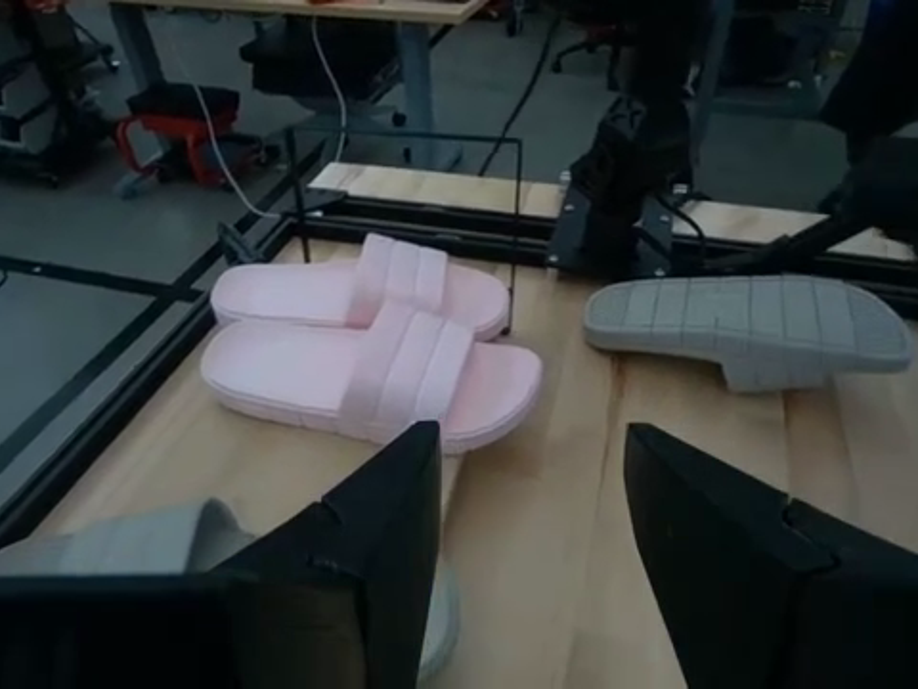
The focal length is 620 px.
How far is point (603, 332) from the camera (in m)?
0.539
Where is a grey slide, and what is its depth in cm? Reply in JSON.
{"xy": [790, 328], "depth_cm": 48.9}
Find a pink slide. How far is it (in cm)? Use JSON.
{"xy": [331, 293], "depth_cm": 51.4}
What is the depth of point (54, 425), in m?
1.673
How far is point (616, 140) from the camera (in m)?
0.541
